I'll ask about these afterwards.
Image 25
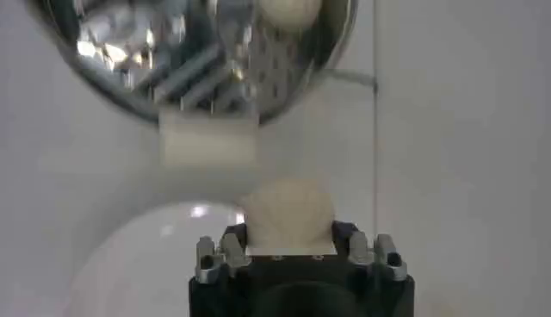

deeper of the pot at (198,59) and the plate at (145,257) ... the plate
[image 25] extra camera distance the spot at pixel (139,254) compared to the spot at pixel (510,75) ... 64 mm
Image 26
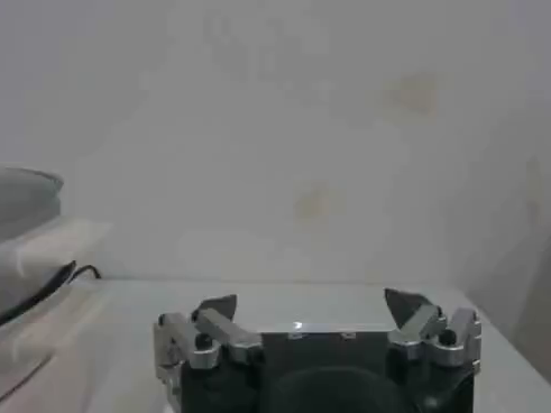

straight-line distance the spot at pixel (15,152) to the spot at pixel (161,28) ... 306 mm
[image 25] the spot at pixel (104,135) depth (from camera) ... 395 mm
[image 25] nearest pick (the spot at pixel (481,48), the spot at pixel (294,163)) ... the spot at pixel (481,48)
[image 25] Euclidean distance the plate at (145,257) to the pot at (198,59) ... 274 mm
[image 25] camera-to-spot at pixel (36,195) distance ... 364 mm
